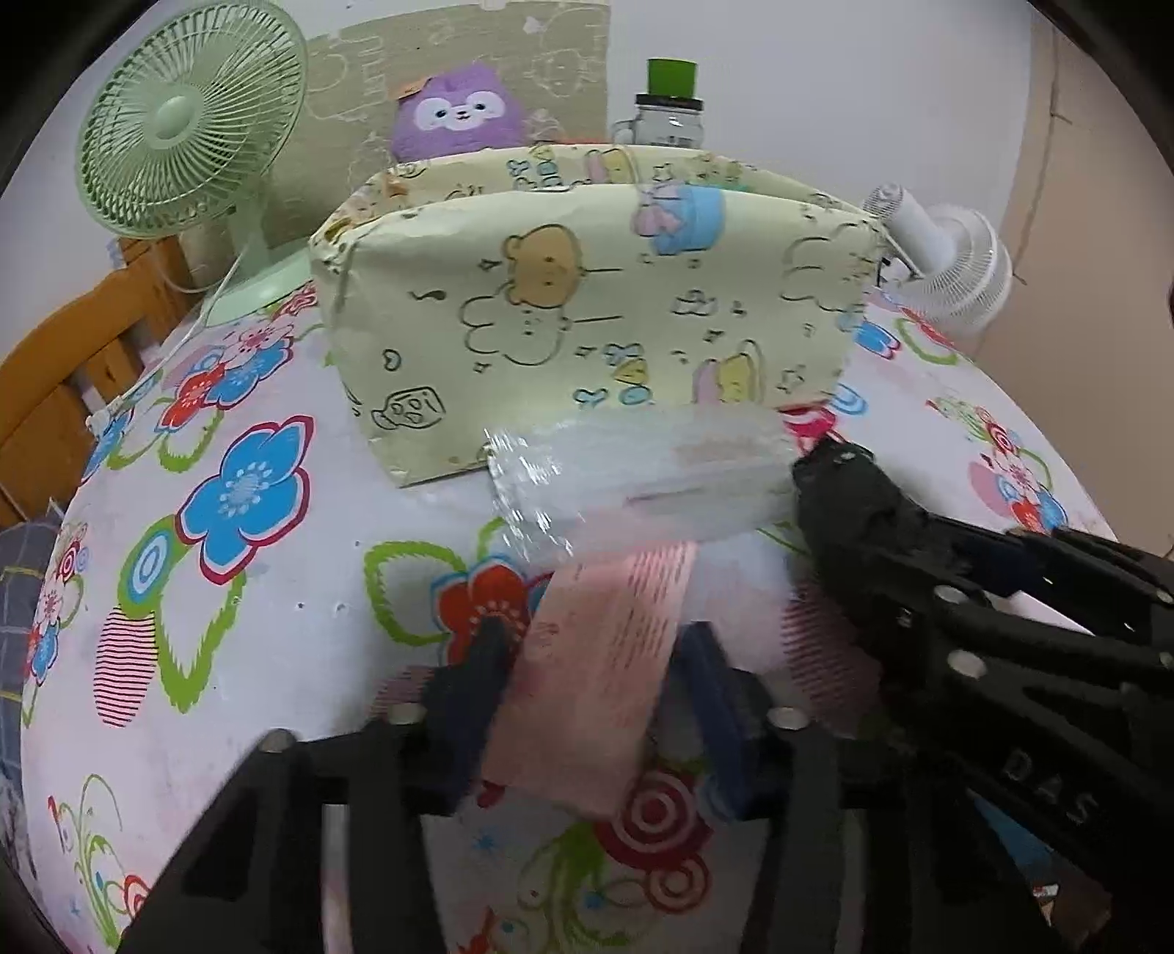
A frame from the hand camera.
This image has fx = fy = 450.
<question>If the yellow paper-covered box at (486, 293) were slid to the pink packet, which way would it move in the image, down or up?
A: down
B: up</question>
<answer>A: down</answer>
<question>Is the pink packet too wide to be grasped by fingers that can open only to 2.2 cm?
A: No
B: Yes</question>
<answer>B: Yes</answer>
